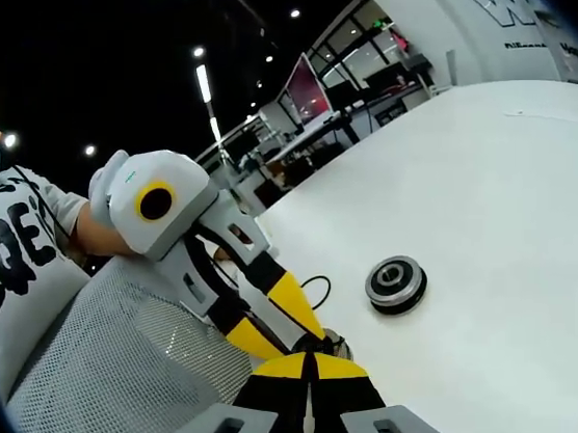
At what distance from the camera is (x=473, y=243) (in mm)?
124

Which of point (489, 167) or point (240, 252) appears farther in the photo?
point (489, 167)

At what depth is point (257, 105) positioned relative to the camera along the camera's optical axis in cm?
464.0

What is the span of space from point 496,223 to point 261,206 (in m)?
3.58

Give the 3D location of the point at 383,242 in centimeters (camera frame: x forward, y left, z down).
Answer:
(19.9, -9.2, 2.4)

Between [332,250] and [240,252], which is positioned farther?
[332,250]

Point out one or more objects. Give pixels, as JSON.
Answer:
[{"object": "dark outer band", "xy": [392, 309]}]

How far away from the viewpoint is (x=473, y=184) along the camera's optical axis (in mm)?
173

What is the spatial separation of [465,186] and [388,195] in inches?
4.15

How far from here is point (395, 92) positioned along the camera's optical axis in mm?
1754

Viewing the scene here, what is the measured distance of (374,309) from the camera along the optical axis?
0.467ft

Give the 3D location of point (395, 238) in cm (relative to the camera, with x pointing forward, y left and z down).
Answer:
(19.2, -10.2, 1.9)

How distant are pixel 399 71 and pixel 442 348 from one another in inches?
111.89

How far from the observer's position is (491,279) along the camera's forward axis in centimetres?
9.3

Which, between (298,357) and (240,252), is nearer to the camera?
(298,357)

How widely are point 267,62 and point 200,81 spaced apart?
1.47 metres

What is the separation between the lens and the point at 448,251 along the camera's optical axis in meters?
0.14

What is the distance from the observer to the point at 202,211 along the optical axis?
0.16 metres
